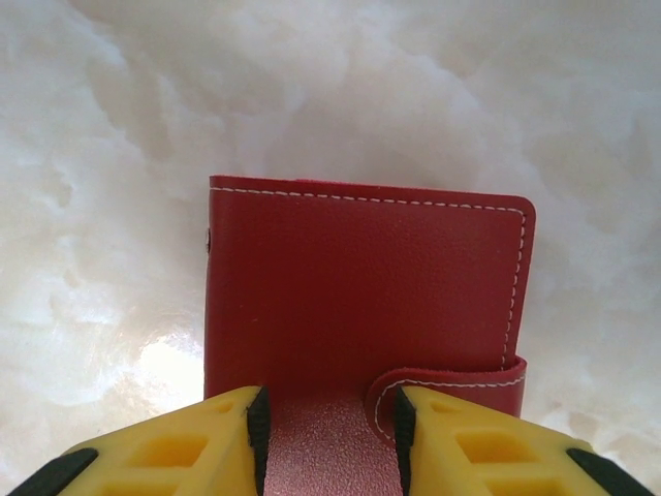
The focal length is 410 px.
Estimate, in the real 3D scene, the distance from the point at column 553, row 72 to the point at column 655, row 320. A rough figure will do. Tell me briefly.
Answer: Straight line: 76mm.
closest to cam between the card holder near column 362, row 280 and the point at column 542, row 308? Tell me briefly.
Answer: The card holder near column 362, row 280, it seems.
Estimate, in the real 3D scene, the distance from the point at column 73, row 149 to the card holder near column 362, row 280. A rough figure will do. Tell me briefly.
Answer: Straight line: 83mm.
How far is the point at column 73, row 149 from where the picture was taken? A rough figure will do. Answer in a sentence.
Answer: It's roughly 106mm from the lens.
